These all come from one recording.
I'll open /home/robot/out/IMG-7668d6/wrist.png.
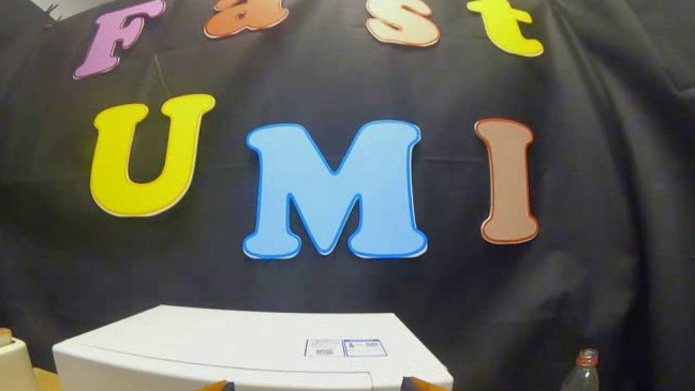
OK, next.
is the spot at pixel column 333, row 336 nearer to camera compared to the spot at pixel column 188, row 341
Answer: No.
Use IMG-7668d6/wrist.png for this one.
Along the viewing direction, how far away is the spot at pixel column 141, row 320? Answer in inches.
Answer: 14.8
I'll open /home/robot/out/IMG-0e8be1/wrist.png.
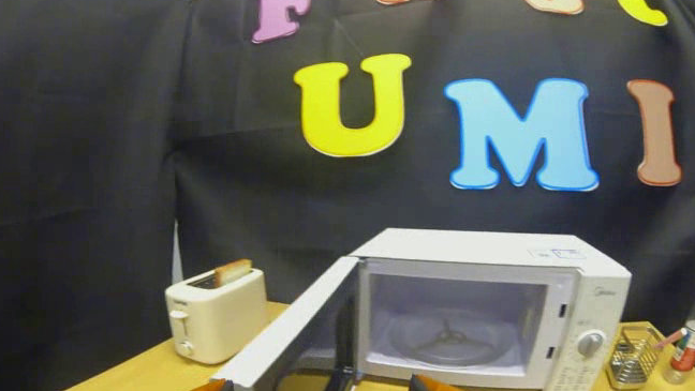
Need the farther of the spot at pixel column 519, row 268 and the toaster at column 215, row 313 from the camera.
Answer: toaster at column 215, row 313
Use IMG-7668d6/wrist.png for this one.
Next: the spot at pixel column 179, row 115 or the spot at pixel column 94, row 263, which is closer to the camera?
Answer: spot at pixel column 94, row 263
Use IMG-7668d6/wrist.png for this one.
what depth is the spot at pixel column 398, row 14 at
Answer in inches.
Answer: 31.7
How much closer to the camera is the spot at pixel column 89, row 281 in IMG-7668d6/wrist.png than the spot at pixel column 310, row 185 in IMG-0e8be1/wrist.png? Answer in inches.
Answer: 13.1
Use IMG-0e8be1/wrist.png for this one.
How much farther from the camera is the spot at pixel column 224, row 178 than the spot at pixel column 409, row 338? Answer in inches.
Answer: 17.7
